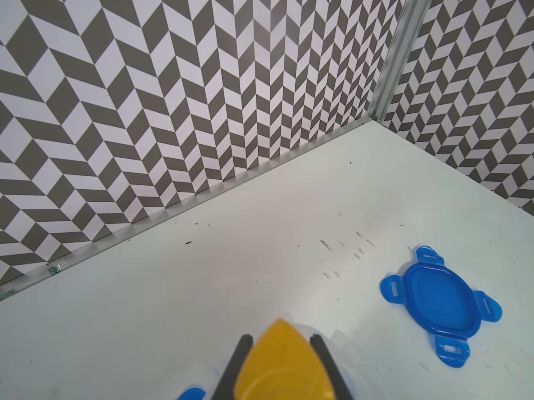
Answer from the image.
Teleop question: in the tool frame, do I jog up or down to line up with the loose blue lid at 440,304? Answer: down
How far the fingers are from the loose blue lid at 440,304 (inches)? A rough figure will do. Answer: 10 inches
